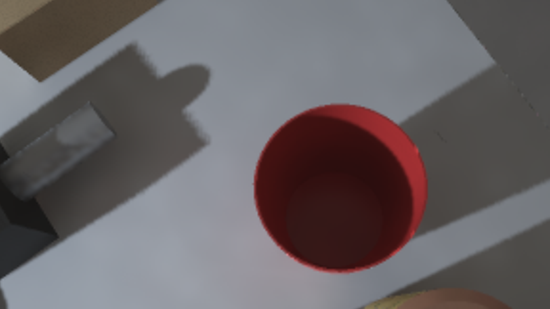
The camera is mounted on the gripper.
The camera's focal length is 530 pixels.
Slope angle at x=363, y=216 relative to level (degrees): 0
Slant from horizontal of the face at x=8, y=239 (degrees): 89
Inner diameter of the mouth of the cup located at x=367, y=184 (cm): 6.8
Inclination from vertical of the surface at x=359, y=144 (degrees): 5
